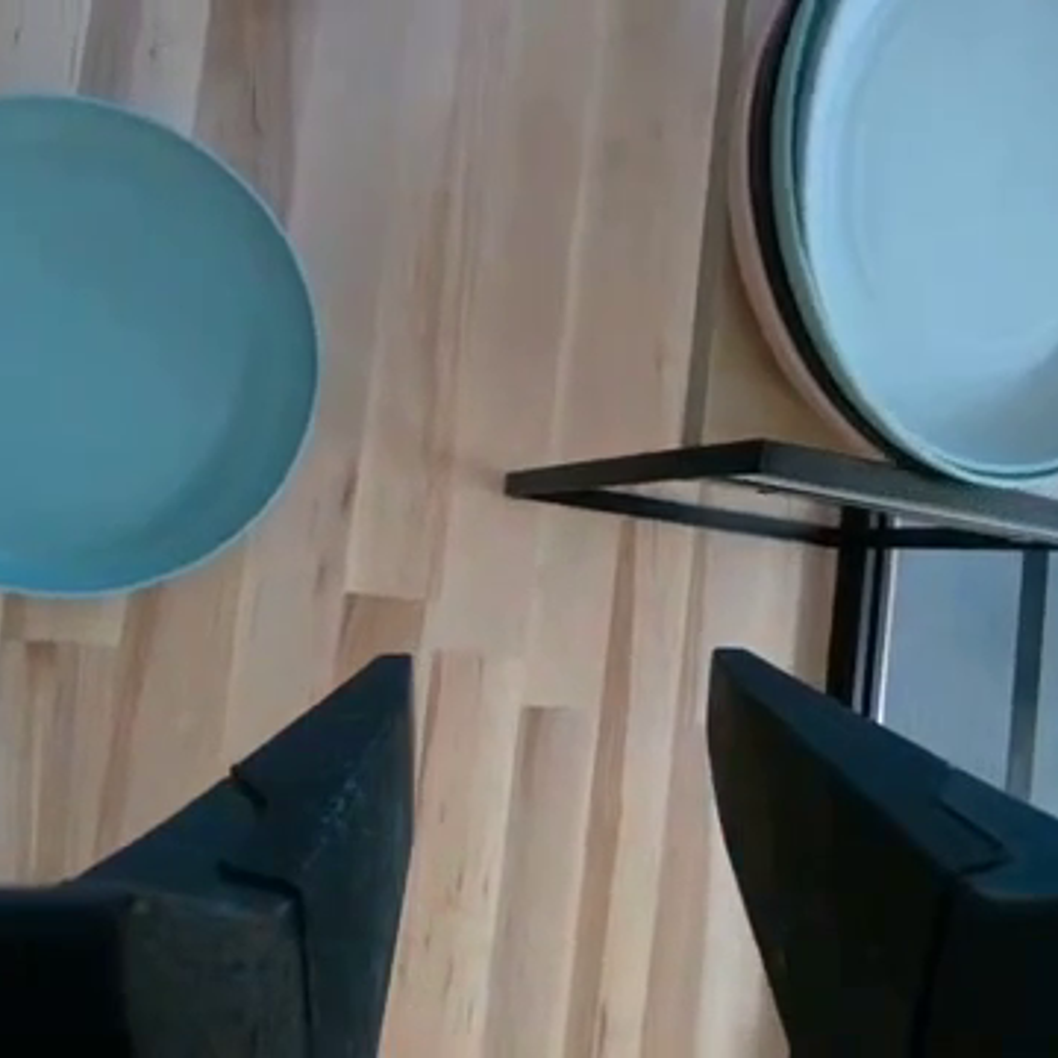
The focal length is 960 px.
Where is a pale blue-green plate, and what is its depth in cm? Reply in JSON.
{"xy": [45, 336], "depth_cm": 36.4}
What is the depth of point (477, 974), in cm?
43.6
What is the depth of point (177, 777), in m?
0.384
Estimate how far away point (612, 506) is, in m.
0.466
